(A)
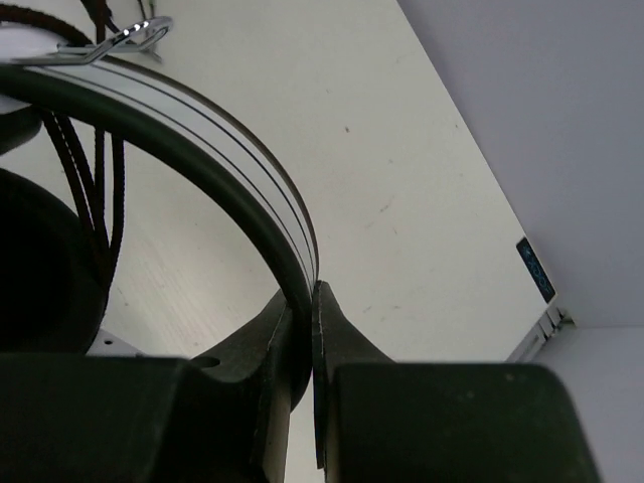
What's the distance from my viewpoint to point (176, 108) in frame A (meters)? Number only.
0.103
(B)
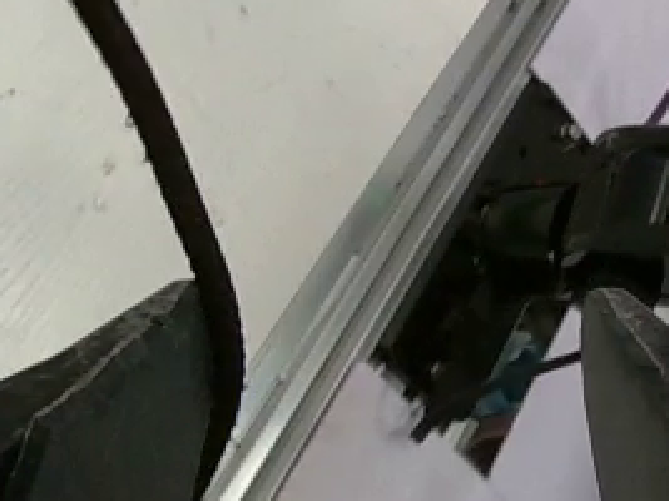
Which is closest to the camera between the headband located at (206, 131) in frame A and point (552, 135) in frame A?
headband located at (206, 131) in frame A
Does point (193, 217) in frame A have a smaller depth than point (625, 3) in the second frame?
yes
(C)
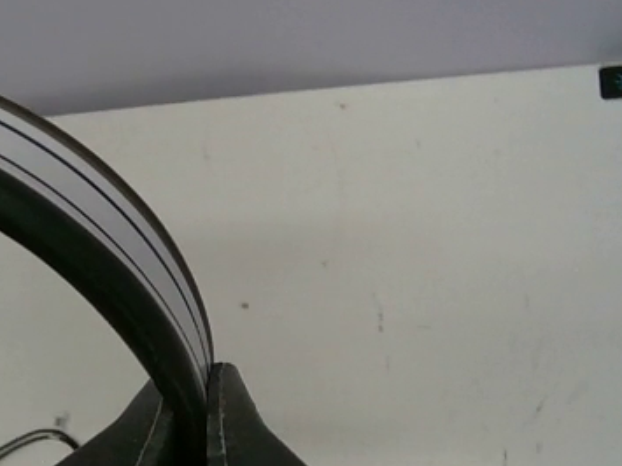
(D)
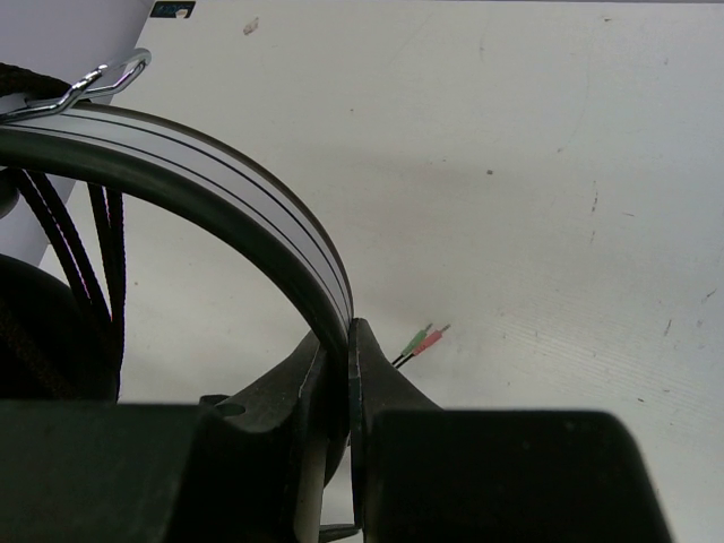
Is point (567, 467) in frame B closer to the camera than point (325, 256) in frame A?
no
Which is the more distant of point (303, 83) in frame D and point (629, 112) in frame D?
point (303, 83) in frame D
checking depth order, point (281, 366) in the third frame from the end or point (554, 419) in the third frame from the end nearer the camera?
point (281, 366) in the third frame from the end
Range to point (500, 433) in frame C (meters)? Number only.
0.479
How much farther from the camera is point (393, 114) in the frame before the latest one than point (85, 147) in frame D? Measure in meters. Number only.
0.541
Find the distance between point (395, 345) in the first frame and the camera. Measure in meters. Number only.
0.479
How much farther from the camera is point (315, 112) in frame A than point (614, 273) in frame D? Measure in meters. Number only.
0.078
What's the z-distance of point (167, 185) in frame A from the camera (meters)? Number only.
0.395
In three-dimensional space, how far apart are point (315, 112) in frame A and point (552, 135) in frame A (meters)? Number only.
0.332
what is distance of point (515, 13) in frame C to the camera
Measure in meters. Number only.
0.573
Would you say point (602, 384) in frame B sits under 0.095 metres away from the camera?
no
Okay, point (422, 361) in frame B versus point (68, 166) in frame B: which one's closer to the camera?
point (68, 166) in frame B
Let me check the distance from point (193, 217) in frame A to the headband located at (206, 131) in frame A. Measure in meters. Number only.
0.311
